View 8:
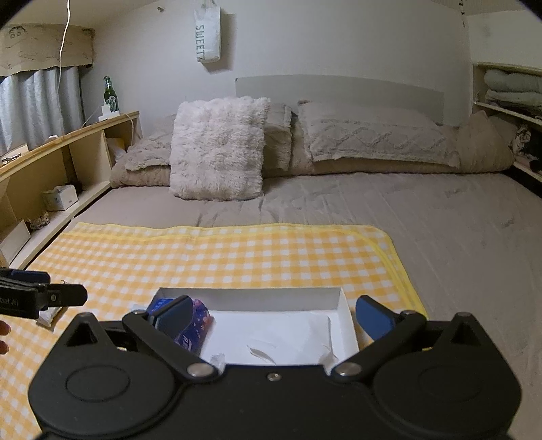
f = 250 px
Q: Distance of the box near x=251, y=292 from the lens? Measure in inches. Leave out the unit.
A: 15.8
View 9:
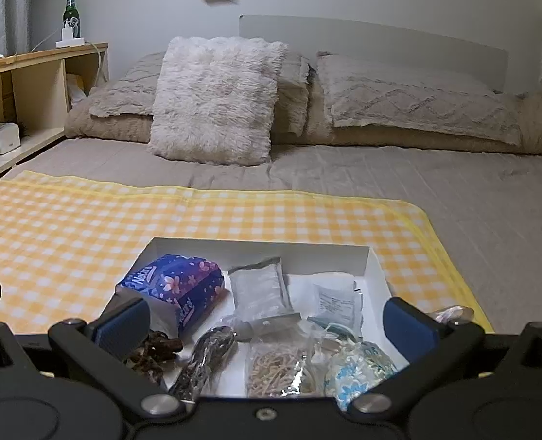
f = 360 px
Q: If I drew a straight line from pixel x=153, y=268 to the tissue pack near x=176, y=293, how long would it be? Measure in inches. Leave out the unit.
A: 1.9
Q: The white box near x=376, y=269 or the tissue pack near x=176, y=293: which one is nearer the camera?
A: tissue pack
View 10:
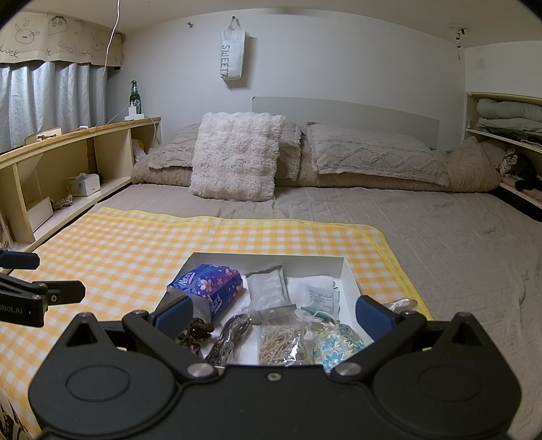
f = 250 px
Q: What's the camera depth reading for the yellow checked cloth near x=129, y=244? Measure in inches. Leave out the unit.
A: 23.9
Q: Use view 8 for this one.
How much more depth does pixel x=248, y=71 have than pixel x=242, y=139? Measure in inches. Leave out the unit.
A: 10.9
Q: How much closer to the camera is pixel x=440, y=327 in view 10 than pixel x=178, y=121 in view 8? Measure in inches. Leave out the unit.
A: 28.9
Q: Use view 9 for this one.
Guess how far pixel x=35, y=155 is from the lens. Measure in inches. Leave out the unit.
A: 36.7
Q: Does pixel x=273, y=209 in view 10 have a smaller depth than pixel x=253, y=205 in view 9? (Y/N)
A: N
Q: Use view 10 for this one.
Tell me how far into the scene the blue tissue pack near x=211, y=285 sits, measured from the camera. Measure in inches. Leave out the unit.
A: 15.3
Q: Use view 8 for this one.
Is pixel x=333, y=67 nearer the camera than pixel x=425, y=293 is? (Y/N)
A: N
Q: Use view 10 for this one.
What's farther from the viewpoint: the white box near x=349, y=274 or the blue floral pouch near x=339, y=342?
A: white box
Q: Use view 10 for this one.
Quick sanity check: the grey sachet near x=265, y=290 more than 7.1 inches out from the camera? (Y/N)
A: Y
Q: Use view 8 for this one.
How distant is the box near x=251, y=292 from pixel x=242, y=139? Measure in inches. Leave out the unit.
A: 21.4
